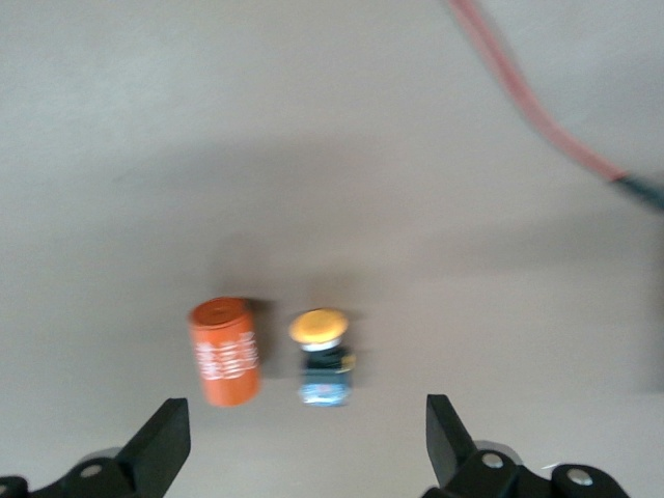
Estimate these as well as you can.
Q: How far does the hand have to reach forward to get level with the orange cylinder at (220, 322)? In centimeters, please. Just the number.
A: 14.2
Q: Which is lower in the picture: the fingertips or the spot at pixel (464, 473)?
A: the spot at pixel (464, 473)
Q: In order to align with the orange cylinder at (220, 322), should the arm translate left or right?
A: left
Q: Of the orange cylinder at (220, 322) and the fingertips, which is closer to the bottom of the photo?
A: the fingertips
